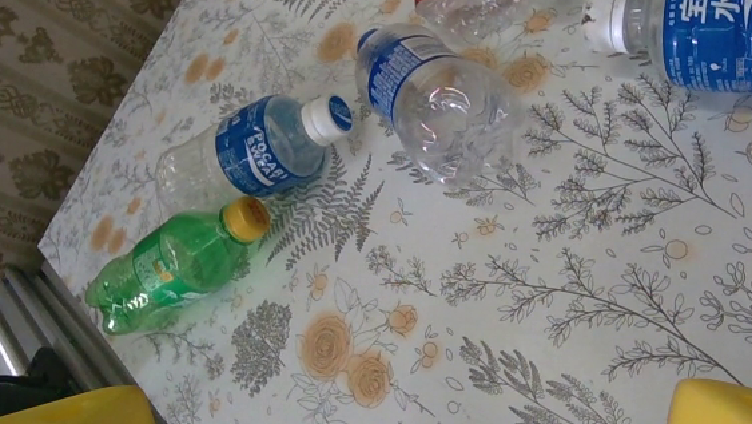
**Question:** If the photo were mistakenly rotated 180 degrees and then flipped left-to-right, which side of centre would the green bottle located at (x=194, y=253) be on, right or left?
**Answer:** left

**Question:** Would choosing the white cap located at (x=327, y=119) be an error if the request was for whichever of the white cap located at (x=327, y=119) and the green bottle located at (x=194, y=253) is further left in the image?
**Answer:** yes

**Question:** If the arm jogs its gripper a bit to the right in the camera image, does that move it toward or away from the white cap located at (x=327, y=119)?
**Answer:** away from

